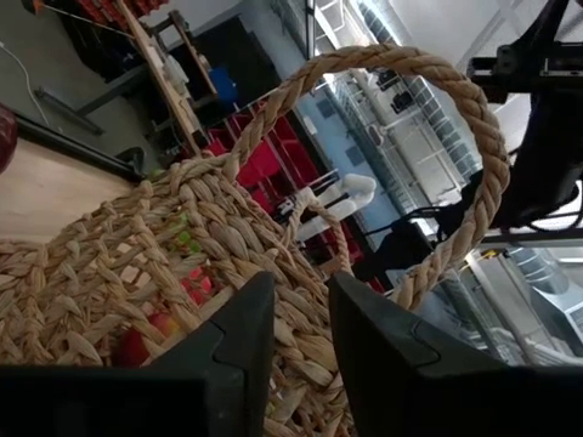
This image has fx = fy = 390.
Prompt: Ranking point (242, 260) and point (347, 108) by distance from the camera, which comes out farther?
Response: point (347, 108)

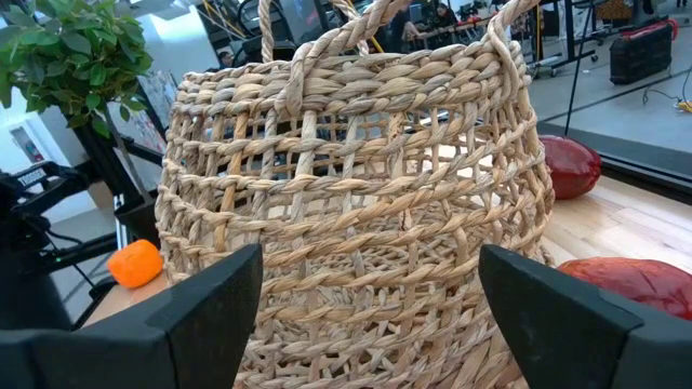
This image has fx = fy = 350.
Prompt: Ranking point (356, 84) and point (128, 85) by distance from the camera, which comes out farther?
Response: point (128, 85)

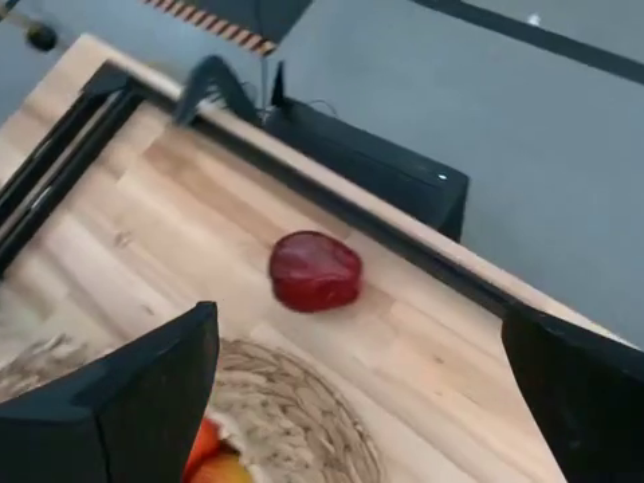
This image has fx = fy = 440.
Prompt: Ranking point (511, 224) and point (403, 116) by distance from the camera, which comes out farther?
Response: point (403, 116)

